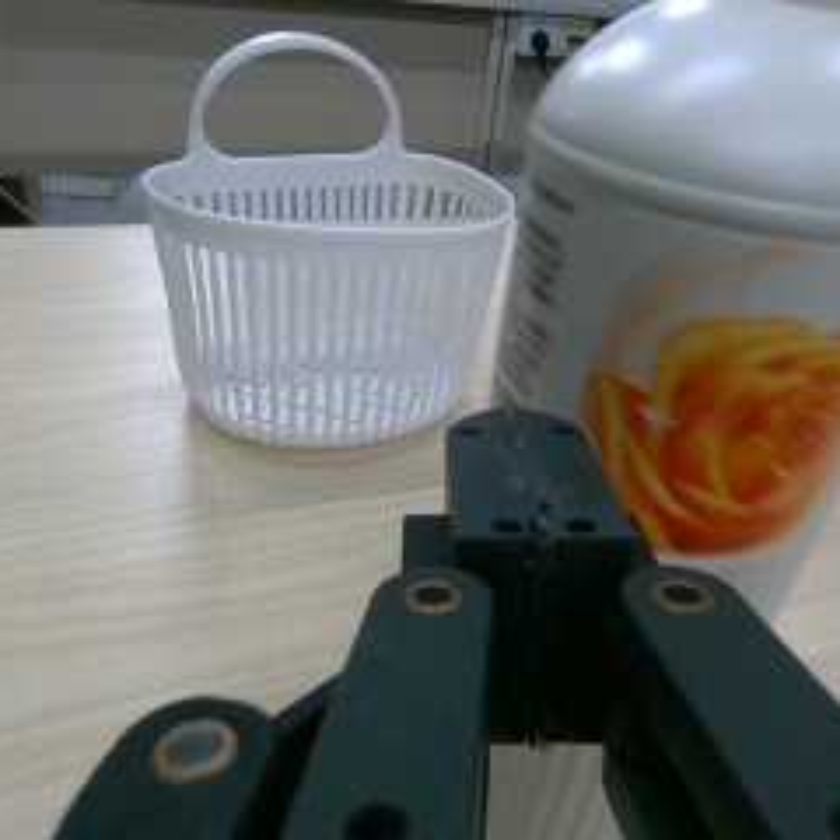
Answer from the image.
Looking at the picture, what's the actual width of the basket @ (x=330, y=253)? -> Probably around 14.7 centimeters.
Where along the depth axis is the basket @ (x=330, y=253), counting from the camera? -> Approximately 25.5 centimeters.
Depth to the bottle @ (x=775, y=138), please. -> It's roughly 10.4 centimeters from the lens.
